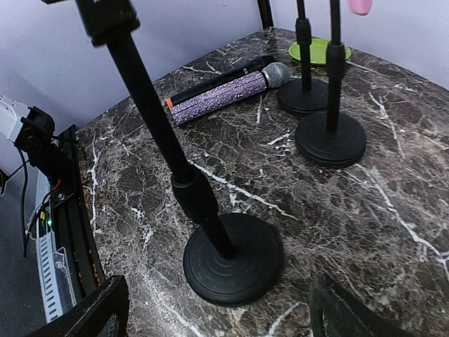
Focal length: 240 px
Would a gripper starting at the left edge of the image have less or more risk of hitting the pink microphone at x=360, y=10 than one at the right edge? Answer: Less
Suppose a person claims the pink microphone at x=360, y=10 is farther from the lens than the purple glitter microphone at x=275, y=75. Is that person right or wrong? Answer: Wrong
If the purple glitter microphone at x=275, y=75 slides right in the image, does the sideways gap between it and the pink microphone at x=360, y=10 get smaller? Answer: Yes
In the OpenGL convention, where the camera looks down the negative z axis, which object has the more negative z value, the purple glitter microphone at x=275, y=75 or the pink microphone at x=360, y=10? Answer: The purple glitter microphone
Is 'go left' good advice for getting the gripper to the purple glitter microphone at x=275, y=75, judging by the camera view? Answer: No
